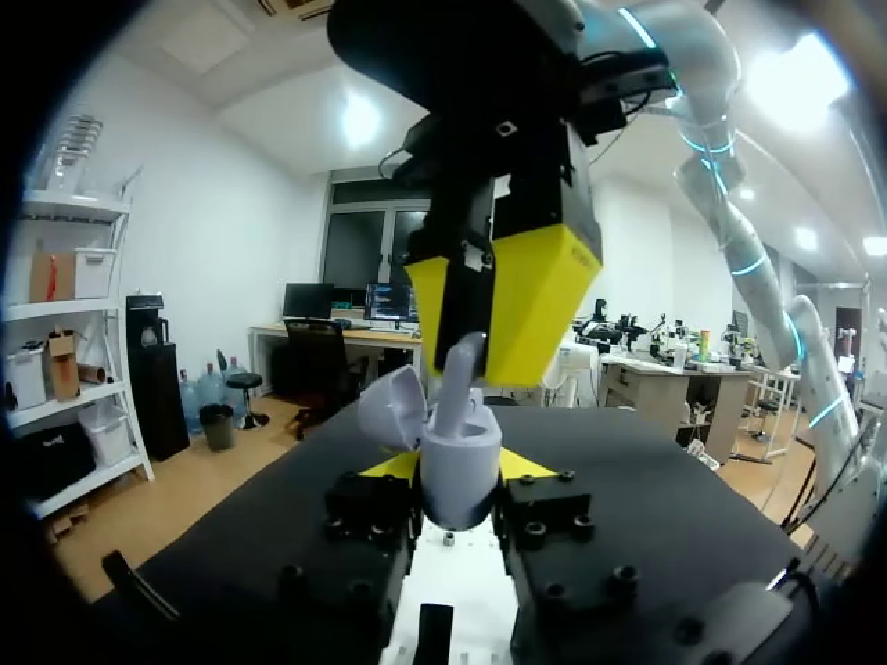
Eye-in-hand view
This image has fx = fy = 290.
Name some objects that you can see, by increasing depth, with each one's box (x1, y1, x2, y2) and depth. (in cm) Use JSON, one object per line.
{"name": "wooden desk", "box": [599, 357, 750, 464], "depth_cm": 130.3}
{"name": "black trash bin", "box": [200, 405, 234, 452], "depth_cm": 132.2}
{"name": "blue water jug", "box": [198, 363, 226, 406], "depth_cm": 155.0}
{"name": "black round stool", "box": [226, 373, 270, 429], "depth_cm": 170.5}
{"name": "blue water jug", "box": [223, 356, 247, 424], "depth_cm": 176.3}
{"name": "black office chair", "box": [284, 319, 369, 441], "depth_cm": 178.7}
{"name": "wooden desk", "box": [249, 323, 421, 395], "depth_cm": 237.4}
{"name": "black computer monitor", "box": [365, 283, 419, 323], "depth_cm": 250.7}
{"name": "black computer monitor", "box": [283, 283, 334, 319], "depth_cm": 254.4}

